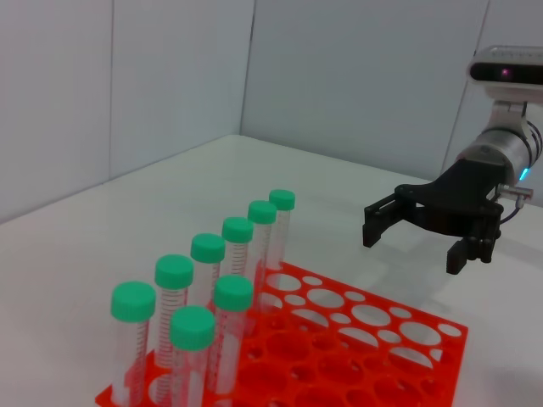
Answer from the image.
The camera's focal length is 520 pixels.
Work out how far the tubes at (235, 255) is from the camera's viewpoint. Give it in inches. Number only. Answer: 14.0
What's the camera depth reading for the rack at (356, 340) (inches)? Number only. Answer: 15.2
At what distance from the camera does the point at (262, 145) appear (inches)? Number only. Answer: 38.0
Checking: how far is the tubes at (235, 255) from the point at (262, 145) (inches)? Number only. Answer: 24.7
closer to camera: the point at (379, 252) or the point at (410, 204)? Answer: point at (410, 204)
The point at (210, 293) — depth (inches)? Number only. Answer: 12.9
